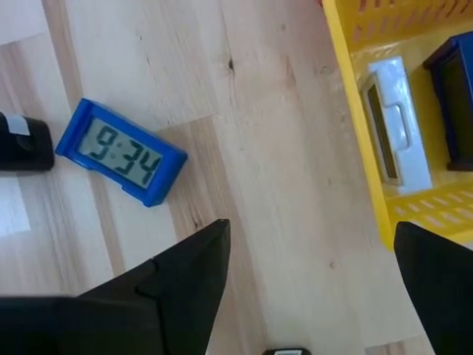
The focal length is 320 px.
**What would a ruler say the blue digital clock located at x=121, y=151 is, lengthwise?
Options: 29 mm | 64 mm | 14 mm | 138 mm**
64 mm

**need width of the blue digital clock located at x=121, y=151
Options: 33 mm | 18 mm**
33 mm

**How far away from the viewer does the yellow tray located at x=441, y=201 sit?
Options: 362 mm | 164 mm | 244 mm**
164 mm

